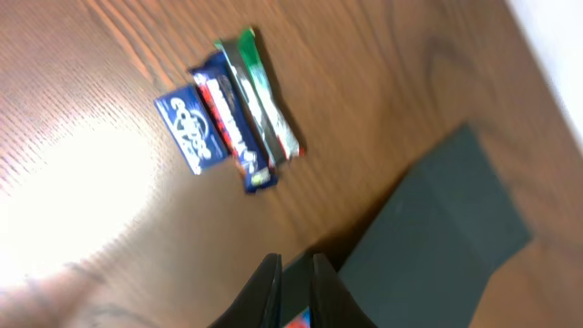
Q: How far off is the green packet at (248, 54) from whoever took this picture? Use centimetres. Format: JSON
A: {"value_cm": 27.7}
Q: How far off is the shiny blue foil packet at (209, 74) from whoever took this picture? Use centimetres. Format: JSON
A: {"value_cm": 27.5}
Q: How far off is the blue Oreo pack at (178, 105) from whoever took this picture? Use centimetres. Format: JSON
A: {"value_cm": 27.3}
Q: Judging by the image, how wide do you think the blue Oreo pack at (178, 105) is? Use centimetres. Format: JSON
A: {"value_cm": 3.7}
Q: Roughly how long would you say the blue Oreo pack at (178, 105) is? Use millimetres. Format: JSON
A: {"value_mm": 76}
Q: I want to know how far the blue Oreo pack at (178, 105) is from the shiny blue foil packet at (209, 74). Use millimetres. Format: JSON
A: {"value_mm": 41}
